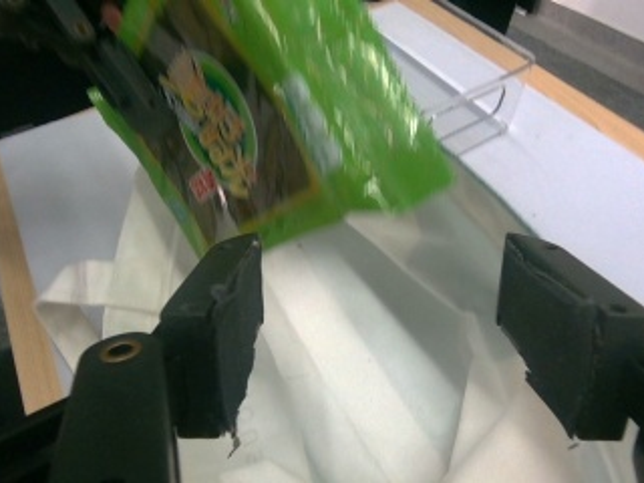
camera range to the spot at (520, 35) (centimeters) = 162.1
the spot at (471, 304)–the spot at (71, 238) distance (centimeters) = 33.3
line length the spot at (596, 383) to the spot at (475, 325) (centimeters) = 19.9
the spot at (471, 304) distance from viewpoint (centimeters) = 26.4
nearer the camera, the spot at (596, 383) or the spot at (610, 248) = spot at (596, 383)
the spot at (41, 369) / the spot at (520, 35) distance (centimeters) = 183.5
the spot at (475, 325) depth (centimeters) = 25.9
